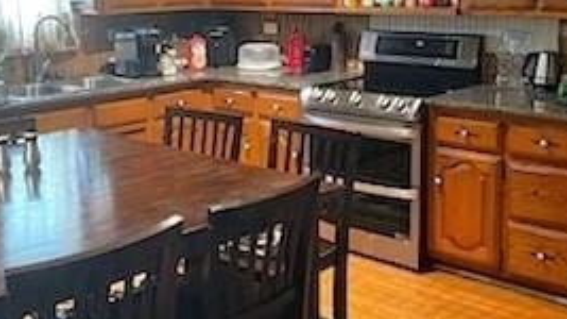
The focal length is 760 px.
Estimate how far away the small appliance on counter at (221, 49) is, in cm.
532.0
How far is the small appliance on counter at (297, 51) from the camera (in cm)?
504.7
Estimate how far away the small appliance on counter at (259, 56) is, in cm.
517.2
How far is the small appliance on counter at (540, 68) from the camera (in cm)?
402.3
